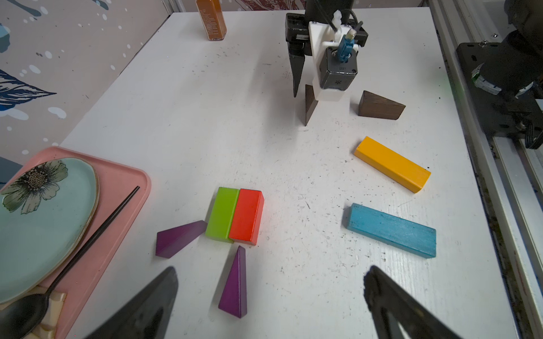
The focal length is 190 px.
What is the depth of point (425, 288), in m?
0.203
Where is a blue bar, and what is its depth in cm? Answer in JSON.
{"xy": [390, 230], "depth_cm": 21.9}
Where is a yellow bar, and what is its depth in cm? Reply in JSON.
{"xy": [392, 164], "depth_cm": 25.7}
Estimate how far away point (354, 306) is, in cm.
20.3
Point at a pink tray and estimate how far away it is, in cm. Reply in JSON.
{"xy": [118, 187], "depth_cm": 30.9}
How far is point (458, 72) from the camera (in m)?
0.333
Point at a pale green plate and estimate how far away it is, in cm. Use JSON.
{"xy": [44, 219], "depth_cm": 28.9}
